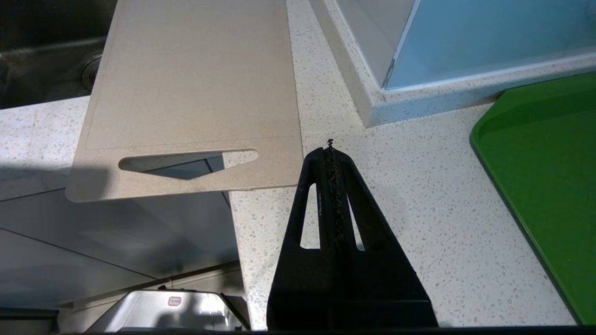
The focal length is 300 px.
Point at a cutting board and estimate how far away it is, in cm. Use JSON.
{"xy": [196, 83], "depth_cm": 38.3}
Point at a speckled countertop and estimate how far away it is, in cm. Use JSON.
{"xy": [419, 195], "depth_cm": 32.9}
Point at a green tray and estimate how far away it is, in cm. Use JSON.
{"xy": [550, 186], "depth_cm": 34.8}
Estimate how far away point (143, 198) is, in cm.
30.7
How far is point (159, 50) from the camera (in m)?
0.411
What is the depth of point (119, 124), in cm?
34.7
